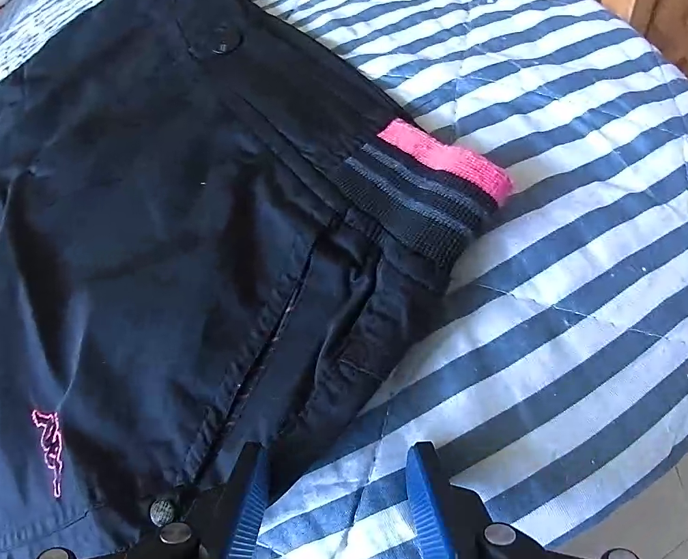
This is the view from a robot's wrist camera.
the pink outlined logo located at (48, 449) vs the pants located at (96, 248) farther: the pants
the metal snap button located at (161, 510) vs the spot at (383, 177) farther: the spot at (383, 177)
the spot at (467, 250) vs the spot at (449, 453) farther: the spot at (467, 250)
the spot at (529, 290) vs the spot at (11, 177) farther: the spot at (11, 177)
